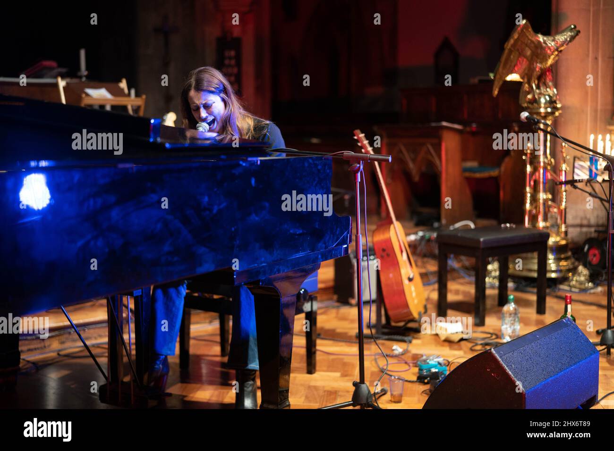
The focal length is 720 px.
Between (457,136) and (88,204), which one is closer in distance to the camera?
(88,204)

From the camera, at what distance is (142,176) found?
80.9 inches

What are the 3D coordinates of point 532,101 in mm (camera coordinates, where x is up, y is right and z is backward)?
(925, 1685, -5359)

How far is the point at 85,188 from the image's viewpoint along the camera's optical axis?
191cm

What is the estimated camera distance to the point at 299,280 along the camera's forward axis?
8.84 ft

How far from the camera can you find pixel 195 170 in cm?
221

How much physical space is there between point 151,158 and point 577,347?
174 cm

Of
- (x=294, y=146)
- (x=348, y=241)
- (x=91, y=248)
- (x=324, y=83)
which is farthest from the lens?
(x=324, y=83)

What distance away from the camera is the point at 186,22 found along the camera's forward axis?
8.59 m

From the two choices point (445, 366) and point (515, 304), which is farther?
point (515, 304)

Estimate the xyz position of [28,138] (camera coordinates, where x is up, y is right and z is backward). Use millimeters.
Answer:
(258, -823, -2125)

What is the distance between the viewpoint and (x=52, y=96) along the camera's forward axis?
6301 millimetres

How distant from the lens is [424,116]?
8.05 metres

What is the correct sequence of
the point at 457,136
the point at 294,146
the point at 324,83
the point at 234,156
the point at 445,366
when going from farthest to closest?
the point at 324,83 → the point at 294,146 → the point at 457,136 → the point at 445,366 → the point at 234,156

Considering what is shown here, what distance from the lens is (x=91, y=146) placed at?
2084 mm

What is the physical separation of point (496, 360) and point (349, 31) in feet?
33.5

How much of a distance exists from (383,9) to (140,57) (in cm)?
422

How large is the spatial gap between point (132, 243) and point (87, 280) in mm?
176

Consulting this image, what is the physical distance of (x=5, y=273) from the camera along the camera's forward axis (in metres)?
1.75

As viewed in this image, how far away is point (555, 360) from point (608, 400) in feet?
2.87

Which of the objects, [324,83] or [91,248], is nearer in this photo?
[91,248]

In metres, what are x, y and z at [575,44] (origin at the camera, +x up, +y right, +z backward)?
(1.51, 2.23, -5.98)

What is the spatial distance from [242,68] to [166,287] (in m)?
5.64
